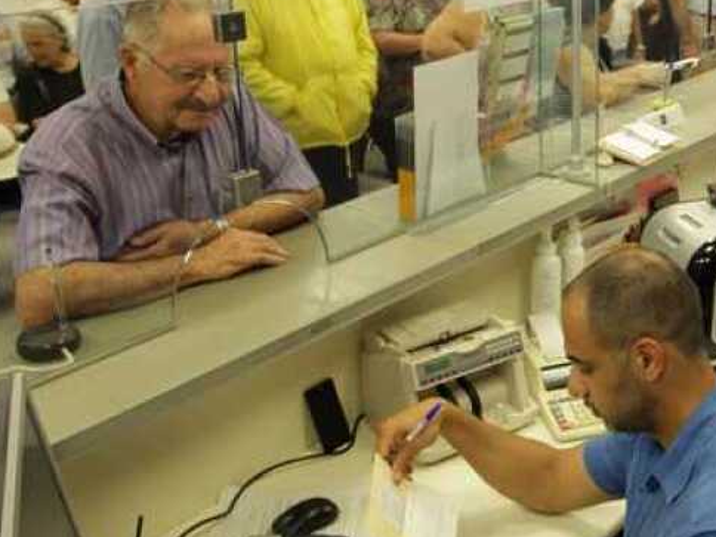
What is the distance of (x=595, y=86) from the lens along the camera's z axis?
269cm

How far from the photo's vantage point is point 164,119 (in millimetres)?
1876

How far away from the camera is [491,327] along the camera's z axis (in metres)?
1.99

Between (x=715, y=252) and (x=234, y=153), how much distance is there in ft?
3.39

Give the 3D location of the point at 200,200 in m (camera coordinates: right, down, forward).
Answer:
(-0.29, -0.13, 1.99)

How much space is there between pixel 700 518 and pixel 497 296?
1.09 metres

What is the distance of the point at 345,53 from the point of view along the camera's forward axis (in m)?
2.68

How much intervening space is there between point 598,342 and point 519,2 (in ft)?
3.96

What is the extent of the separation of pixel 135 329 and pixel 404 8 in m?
1.02

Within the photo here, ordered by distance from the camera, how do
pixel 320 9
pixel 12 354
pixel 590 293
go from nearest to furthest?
pixel 590 293
pixel 12 354
pixel 320 9

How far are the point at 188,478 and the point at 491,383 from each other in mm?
613

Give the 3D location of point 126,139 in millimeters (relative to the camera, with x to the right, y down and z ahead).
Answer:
(-410, -230, 1890)

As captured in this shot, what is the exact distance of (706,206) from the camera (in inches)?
103

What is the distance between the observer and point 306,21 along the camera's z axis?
8.71 ft

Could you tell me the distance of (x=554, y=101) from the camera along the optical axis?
2.54 m

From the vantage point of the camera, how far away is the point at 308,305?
1824 millimetres

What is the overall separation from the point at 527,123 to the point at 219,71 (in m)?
0.88

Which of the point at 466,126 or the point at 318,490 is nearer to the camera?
the point at 318,490

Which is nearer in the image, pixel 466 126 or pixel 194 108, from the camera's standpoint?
pixel 194 108

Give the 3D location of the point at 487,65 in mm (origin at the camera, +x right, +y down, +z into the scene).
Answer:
(287, -445, 2248)

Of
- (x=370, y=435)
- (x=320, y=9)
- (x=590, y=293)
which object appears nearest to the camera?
(x=590, y=293)

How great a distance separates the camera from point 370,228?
84.6 inches

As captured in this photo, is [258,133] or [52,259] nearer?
[52,259]
